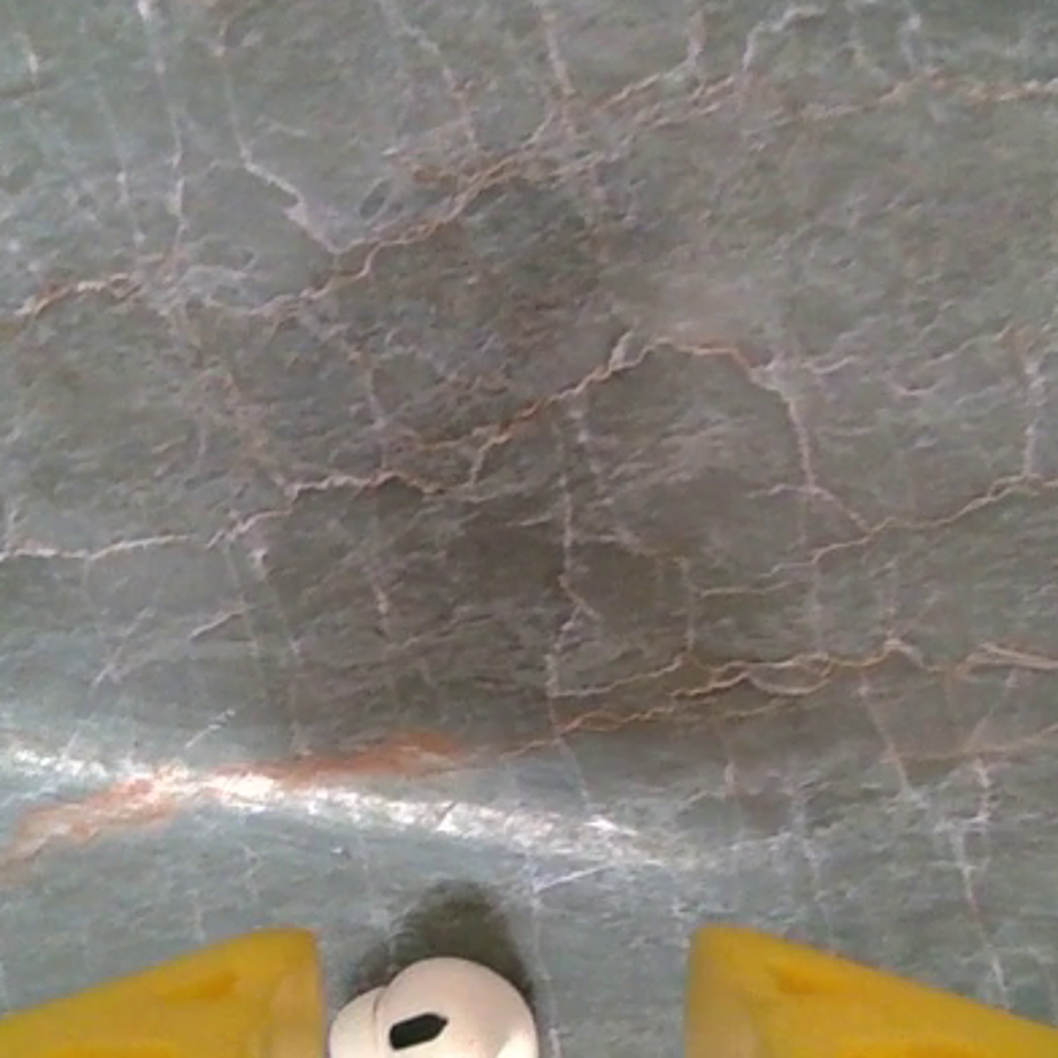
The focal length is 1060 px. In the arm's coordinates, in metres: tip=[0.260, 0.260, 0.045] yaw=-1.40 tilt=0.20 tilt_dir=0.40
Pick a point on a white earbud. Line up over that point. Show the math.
White earbud: pixel (450, 1032)
Where the gripper would land: (516, 819)
Offset right in the image: about -0.006 m
Offset up in the image: about -0.019 m
Image right, in the arm's axes = (cos(yaw), sin(yaw)) = (cos(-1.40), sin(-1.40)) = (0.170, -0.985)
Image up, in the arm's axes = (-sin(yaw), cos(yaw)) = (0.985, 0.170)
Move = offset right * image right + offset up * image up = -0.006 * (0.170, -0.985) + (-0.019) * (0.985, 0.170) = (-0.020, 0.003) m
Target = tip + move = (0.260, 0.260) + (-0.020, 0.003) = (0.240, 0.263) m
Length of the move = sqrt((-0.020)^2 + 0.003^2) = 0.02022 m
Already lined up (within 0.02 m)? 0.02022 >= 0.02, so no
